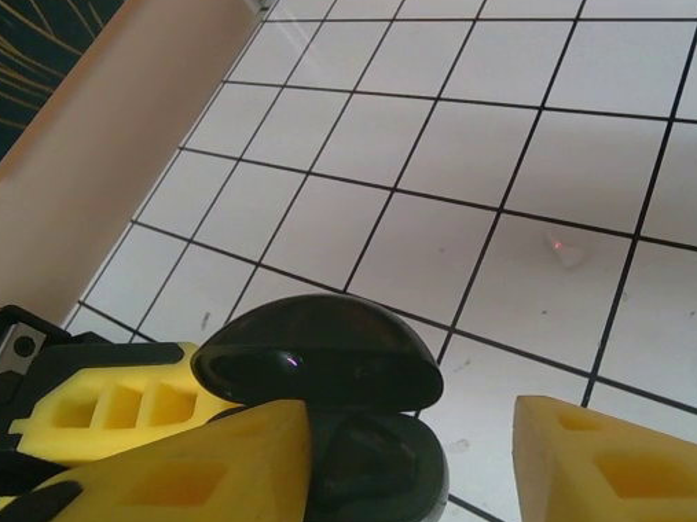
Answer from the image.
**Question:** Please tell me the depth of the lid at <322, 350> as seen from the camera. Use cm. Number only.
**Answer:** 9.4

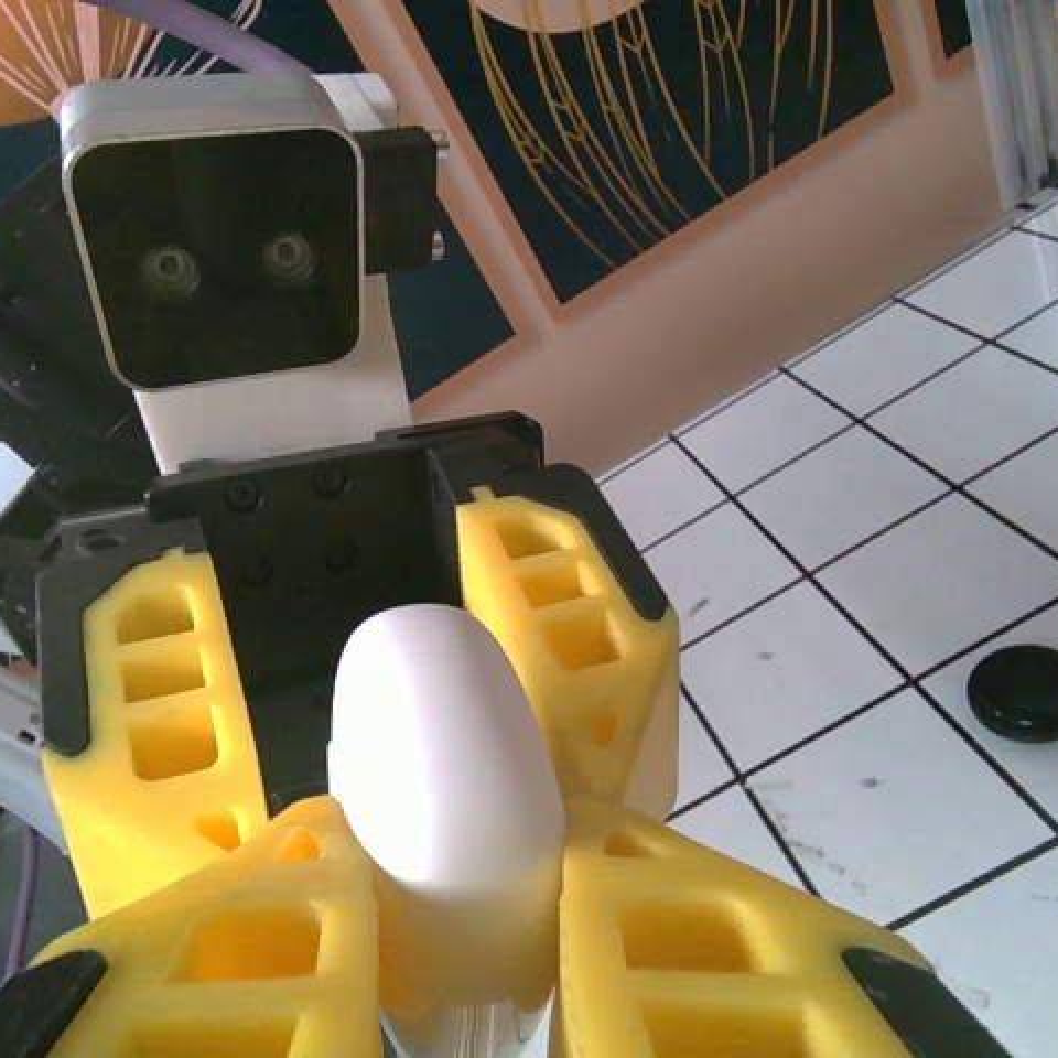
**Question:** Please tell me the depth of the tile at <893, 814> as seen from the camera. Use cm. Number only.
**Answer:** 40.1

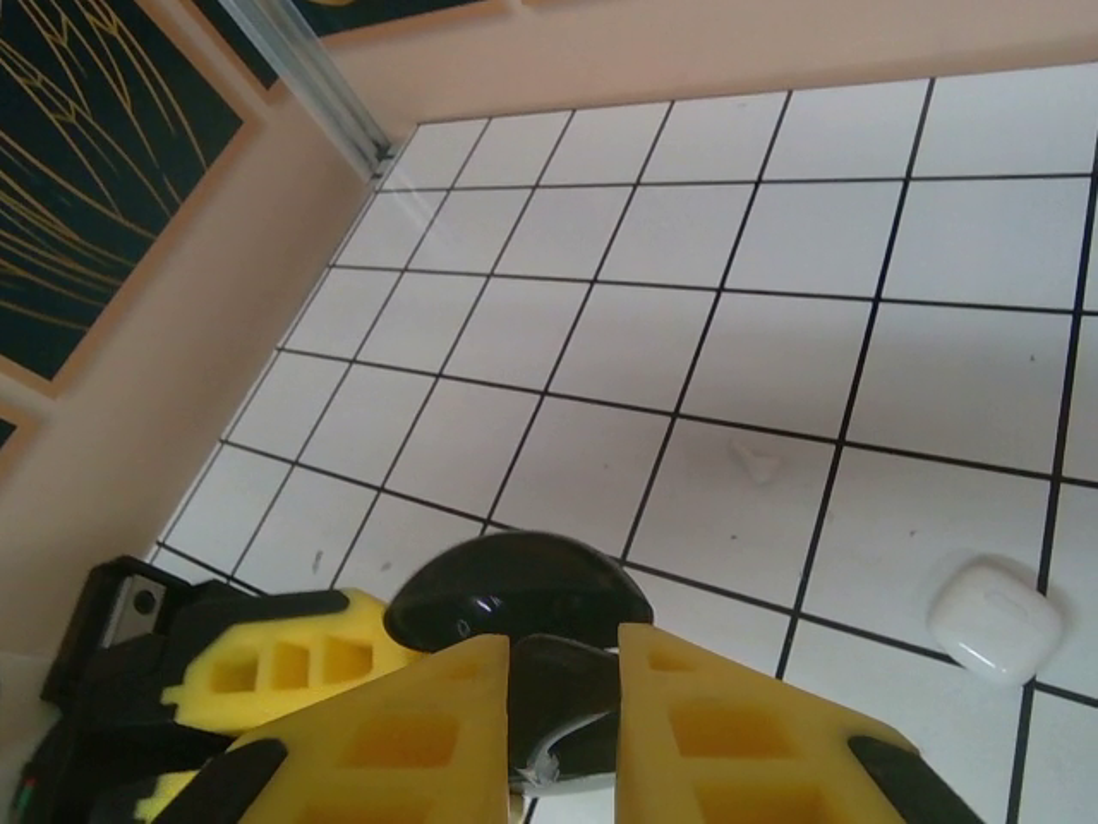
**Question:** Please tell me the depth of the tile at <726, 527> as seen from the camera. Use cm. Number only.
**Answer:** 38.2

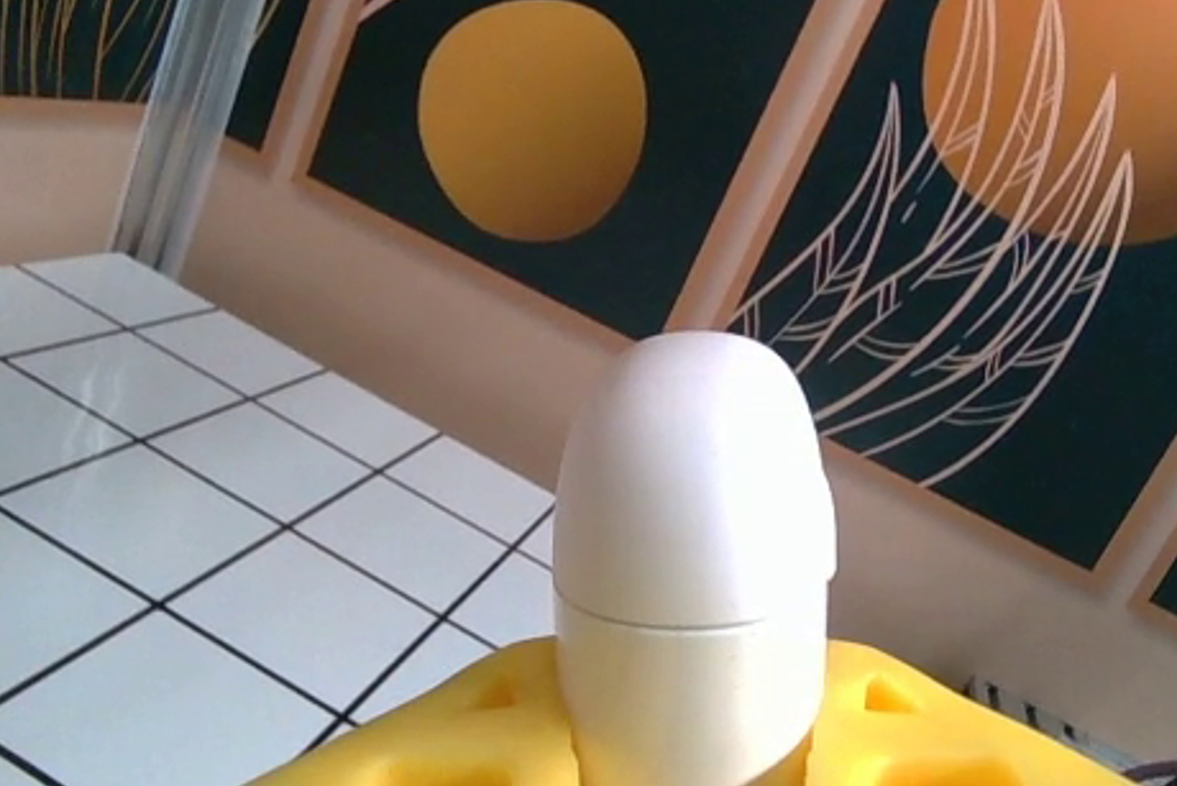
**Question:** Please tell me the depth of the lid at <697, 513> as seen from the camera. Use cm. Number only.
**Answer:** 7.0

